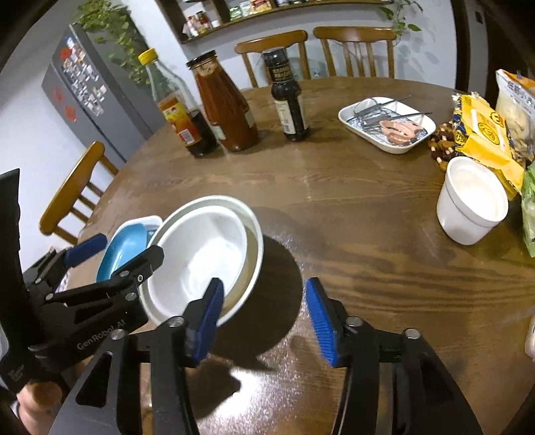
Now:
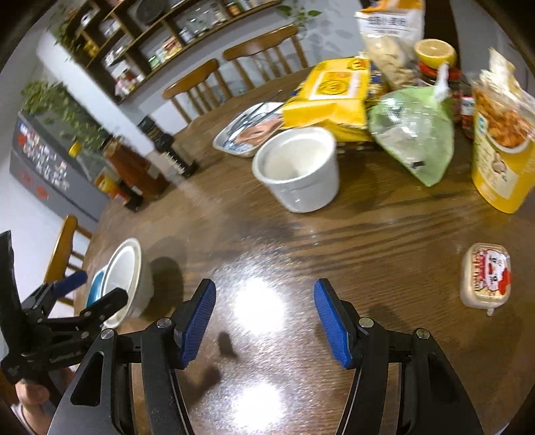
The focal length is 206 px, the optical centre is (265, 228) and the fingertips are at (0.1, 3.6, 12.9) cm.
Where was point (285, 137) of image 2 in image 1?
[463, 162]
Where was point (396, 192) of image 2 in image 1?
[510, 251]
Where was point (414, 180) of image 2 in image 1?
[522, 246]
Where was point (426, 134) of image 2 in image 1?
out of view
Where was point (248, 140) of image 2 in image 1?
[386, 132]
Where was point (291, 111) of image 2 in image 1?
[472, 141]
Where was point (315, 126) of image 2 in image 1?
[489, 169]
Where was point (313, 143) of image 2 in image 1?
[477, 180]
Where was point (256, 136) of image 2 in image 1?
[394, 133]
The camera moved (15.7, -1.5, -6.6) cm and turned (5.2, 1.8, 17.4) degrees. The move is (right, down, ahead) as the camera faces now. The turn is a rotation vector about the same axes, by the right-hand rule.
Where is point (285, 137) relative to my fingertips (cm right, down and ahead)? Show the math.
Same point in image 1: (463, 162)
Lens distortion: too large to triangulate
Depth by eye: about 21.7 cm
Right of the camera: about 2.2 cm
Down from the camera: about -10.4 cm
Offset = (right, down, depth) - fingertips = (2.2, -10.4, 21.7) - (0.1, 3.6, 12.9) = (2.1, -14.0, 8.8) cm
Would the fingertips close on that exact spot? no
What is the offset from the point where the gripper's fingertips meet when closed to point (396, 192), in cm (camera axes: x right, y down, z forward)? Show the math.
Same point in image 1: (510, 251)
Lens distortion: too large to triangulate
Depth by eye: about 18.8 cm
Right of the camera: about 14.1 cm
Down from the camera: about -3.9 cm
Offset = (right, down, depth) - fingertips = (14.1, -3.9, 18.8) - (0.1, 3.6, 12.9) = (14.0, -7.5, 5.9) cm
Would the fingertips close on that exact spot? no
